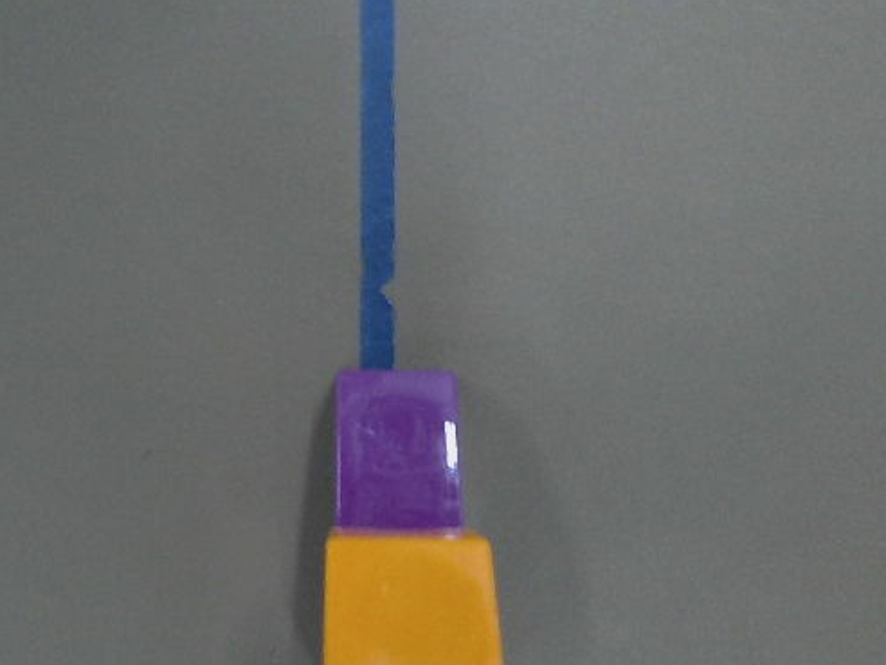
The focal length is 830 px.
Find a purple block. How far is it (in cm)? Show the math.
Position in the image: (398, 449)
Edge pixels: (335, 451), (458, 451)
Apparent span = 458 − 335 = 123 px
Physical span ≈ 3.0 cm
Depth = focal length × physical span / apparent span = 830 × 3.0 / 123 = 20.2 cm
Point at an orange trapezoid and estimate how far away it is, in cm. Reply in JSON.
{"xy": [409, 638], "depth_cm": 15.0}
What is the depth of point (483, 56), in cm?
23.7
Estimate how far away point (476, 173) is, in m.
0.236
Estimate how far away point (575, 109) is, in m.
0.236
